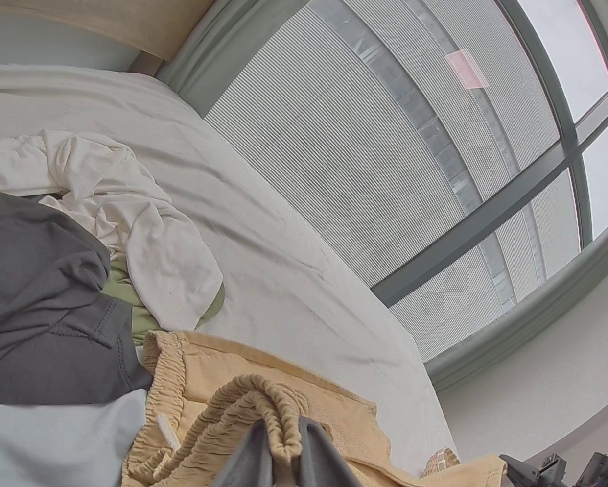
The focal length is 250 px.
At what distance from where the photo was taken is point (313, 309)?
0.556 metres

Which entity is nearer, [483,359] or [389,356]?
[389,356]

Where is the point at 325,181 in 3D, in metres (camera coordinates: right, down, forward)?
(0.108, -0.303, 1.240)

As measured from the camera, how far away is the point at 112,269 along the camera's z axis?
0.692 ft

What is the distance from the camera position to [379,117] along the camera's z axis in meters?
1.139

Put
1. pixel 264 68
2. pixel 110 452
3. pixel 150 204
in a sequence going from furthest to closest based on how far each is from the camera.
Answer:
pixel 264 68 > pixel 150 204 > pixel 110 452

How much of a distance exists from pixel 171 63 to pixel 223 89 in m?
0.248

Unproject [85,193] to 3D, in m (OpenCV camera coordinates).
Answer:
(-0.216, -0.059, 0.201)

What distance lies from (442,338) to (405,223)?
0.934 metres

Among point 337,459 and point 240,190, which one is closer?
point 337,459

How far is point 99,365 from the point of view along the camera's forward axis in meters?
0.135

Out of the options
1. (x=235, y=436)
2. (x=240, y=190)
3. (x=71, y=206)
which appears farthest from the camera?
(x=240, y=190)

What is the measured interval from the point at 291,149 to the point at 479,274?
1.361 meters

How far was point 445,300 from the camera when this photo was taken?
1.507 metres

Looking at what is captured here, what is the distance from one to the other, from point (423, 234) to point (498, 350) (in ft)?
3.583

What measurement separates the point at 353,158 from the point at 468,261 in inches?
36.74

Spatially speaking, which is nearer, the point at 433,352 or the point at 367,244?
the point at 367,244

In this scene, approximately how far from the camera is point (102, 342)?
0.149m

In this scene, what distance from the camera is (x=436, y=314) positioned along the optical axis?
5.045 feet

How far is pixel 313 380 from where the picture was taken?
1.139ft

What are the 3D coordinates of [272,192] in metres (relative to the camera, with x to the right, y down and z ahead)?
(-0.124, -0.211, 1.033)

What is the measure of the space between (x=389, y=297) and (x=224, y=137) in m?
1.208

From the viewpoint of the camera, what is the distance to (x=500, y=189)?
1.306m
